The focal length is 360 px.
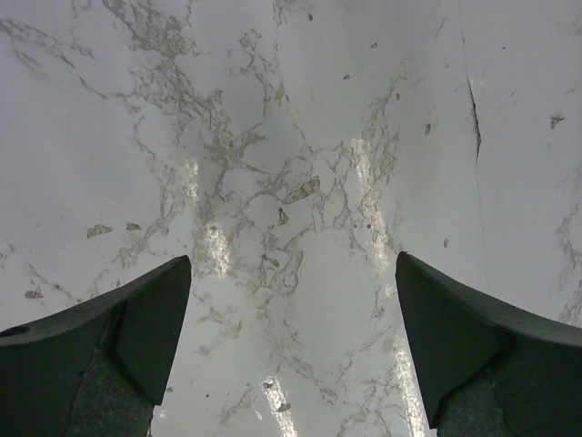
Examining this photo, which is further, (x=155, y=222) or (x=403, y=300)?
(x=155, y=222)

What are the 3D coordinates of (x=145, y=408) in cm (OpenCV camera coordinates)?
(-4.5, 5.6, 10.5)

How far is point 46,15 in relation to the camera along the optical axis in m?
0.18

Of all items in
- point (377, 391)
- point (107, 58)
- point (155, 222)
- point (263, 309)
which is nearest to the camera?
point (107, 58)

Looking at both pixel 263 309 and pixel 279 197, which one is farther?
pixel 263 309

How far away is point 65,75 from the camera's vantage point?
0.623ft

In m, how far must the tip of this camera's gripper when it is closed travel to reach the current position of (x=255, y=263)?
0.09

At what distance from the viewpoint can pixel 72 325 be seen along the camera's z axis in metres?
0.08

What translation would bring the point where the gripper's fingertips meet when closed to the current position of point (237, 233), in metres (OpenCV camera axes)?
(-0.035, -0.010, 0.076)

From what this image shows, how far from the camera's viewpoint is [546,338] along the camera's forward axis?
2.62 inches

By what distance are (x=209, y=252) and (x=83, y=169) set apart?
0.09 meters

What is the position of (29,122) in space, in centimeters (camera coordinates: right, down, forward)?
(-14.7, -5.4, 19.5)

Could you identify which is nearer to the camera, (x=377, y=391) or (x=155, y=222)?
(x=155, y=222)

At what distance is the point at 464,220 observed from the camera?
0.24 metres

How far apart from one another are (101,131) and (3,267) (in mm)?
107

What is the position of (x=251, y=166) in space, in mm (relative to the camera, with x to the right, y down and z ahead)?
(-27, -32, 214)

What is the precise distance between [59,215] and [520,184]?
29.3cm

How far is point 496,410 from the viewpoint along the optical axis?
0.247ft

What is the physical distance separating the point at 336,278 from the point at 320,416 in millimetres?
119

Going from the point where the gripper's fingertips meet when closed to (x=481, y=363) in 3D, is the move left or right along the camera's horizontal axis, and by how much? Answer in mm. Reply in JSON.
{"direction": "right", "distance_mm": 44}

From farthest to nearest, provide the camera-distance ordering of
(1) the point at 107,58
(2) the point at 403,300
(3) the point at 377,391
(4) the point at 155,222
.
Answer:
1. (3) the point at 377,391
2. (4) the point at 155,222
3. (1) the point at 107,58
4. (2) the point at 403,300

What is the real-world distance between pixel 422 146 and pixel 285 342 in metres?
0.16

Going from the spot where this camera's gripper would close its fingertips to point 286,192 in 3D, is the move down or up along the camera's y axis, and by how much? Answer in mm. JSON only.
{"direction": "up", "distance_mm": 35}

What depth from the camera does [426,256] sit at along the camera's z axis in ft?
0.80

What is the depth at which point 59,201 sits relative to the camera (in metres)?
0.21

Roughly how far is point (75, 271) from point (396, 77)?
0.23m

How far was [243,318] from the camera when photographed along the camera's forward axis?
9.59 inches
